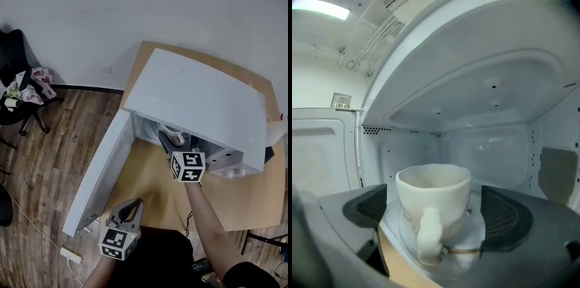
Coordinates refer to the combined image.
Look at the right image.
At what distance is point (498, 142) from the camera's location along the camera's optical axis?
22.1cm

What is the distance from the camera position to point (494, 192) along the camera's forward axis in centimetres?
6.0

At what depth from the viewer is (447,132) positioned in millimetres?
321

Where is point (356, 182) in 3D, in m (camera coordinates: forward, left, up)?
(0.125, 0.157, -0.076)

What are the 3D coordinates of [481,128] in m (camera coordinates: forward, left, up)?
(0.248, -0.138, 0.048)

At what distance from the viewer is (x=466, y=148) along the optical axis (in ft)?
0.944

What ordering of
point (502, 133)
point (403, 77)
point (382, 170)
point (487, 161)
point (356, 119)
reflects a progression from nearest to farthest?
1. point (403, 77)
2. point (356, 119)
3. point (382, 170)
4. point (502, 133)
5. point (487, 161)

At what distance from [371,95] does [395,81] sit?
0.196 feet

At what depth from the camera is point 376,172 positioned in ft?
0.513

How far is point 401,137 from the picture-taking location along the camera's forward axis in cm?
21.6

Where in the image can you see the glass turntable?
(473,250)

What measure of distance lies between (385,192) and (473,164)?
26.6cm

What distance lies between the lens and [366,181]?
13.9cm

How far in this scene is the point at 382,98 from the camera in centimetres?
6.5

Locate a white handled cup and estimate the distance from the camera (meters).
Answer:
(432,195), 0.071 meters

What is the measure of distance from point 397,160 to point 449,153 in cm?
18.8

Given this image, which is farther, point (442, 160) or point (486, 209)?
point (442, 160)

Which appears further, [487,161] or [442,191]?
[487,161]

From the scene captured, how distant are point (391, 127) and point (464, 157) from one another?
0.799ft
